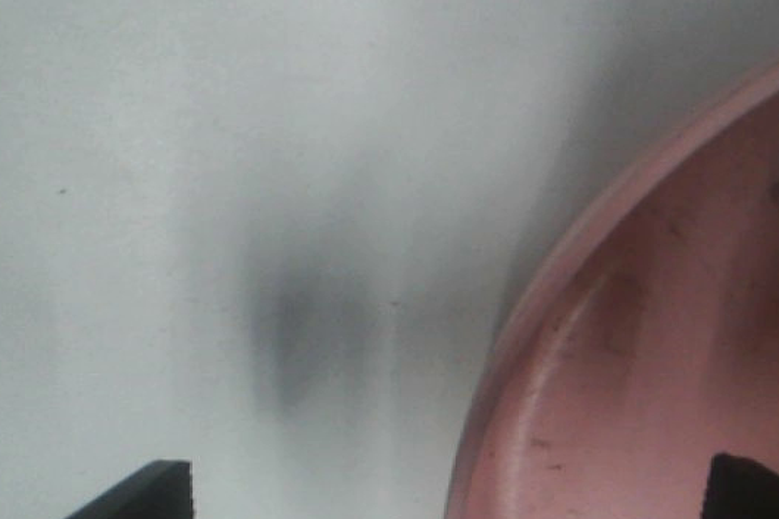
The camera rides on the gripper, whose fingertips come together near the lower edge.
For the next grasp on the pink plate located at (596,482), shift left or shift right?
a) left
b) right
b
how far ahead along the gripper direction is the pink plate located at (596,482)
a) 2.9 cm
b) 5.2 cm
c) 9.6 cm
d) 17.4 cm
a
